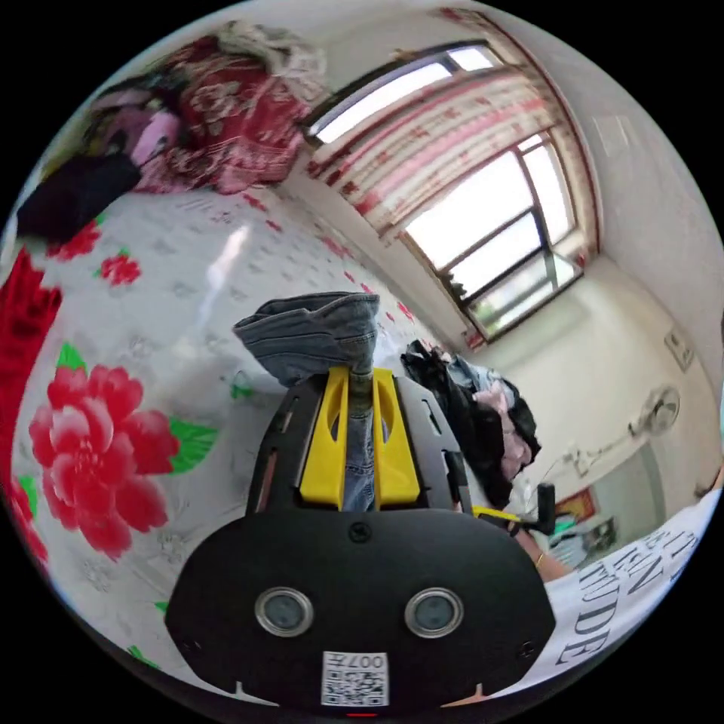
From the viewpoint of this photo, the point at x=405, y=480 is 6.5 cm away.
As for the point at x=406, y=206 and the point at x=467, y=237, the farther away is the point at x=467, y=237.
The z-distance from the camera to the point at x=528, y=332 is 180.3 cm.
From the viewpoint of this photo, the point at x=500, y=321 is 203.4 cm away.
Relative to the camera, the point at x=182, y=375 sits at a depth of 19.6 cm.
